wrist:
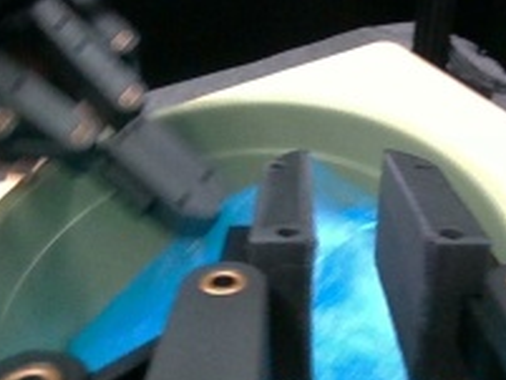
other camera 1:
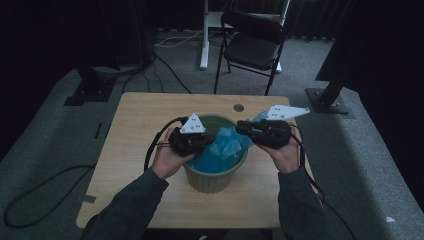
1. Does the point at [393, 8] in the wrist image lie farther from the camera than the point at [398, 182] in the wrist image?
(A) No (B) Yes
B
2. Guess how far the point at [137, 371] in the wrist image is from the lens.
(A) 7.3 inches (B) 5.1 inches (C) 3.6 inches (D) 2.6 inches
D
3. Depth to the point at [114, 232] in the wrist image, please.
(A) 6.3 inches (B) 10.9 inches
B
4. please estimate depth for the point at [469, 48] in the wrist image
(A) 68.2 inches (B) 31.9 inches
A
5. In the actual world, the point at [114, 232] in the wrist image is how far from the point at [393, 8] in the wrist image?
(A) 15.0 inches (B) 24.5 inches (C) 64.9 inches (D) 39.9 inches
C
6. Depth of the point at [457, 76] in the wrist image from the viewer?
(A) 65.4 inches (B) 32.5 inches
A
